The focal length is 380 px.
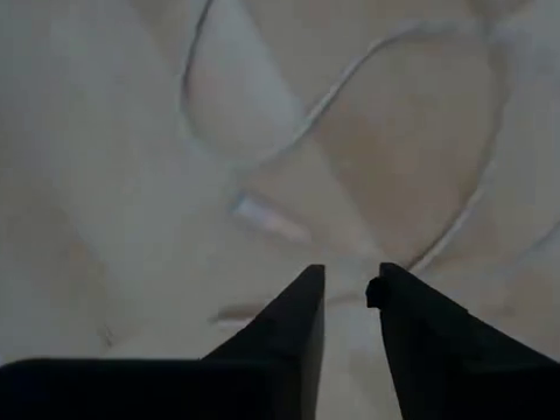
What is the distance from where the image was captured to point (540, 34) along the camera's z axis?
15.3 cm

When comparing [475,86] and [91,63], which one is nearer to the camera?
[475,86]

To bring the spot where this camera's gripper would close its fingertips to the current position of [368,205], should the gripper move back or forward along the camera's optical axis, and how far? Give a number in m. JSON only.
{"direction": "forward", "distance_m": 0.071}

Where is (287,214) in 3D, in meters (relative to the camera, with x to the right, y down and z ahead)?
(0.004, 0.002, 0.185)

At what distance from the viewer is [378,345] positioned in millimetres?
190

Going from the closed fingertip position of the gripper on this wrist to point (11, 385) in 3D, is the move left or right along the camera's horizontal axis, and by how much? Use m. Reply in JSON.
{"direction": "left", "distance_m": 0.046}

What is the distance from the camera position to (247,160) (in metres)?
0.183

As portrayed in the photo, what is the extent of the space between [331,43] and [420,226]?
9.4 cm

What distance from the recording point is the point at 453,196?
0.561ft

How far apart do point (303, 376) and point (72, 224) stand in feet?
0.600

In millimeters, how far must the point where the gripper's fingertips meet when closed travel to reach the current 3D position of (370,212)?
77

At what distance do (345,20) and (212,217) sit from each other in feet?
0.363

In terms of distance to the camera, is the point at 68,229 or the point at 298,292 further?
the point at 68,229

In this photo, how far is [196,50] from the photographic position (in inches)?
6.99

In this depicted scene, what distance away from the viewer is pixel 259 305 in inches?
7.72

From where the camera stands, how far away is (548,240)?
0.168 meters

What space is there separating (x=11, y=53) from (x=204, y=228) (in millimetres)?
124

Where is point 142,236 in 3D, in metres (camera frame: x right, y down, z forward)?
(-0.069, 0.013, 0.199)

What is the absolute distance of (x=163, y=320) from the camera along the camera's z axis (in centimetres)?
20.6

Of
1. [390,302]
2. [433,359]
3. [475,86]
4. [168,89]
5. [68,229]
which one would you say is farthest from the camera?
[68,229]

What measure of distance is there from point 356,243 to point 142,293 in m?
0.115

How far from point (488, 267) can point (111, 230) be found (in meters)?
0.190

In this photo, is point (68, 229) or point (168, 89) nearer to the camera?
point (168, 89)

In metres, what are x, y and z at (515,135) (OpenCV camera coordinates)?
(0.107, -0.034, 0.162)

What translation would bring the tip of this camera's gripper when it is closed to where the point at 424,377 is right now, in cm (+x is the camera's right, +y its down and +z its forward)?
(0.6, 1.2, -3.9)

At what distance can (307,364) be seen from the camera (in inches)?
2.38

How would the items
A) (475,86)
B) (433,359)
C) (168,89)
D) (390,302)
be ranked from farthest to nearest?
(168,89) > (475,86) > (390,302) > (433,359)
